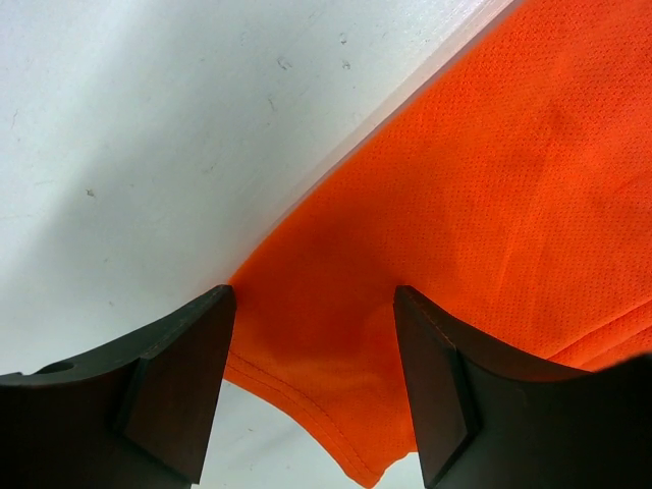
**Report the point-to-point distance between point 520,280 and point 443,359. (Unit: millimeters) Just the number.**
78

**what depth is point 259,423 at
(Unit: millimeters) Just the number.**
220

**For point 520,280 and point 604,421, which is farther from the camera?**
point 520,280

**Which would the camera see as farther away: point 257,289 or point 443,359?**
point 257,289

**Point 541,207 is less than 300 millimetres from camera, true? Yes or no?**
yes

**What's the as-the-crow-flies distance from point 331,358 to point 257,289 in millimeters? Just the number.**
42

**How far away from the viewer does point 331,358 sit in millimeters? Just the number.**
162

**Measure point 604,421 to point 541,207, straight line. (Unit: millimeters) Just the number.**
106

